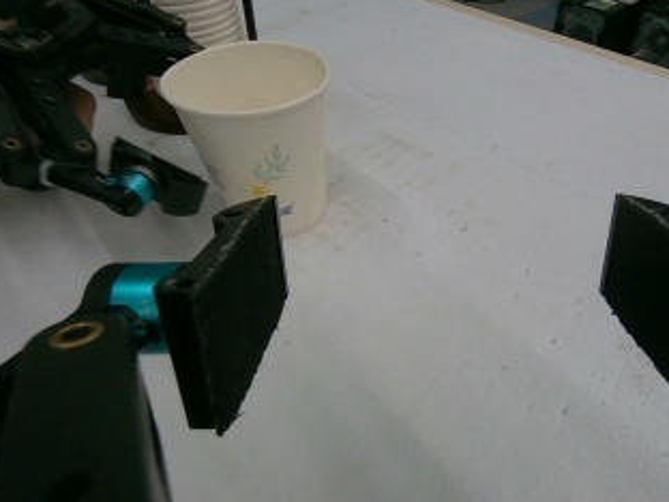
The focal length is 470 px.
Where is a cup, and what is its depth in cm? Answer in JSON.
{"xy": [254, 123], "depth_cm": 19.4}
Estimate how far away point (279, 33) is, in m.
0.463
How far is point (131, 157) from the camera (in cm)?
19.3
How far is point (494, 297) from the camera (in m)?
0.225
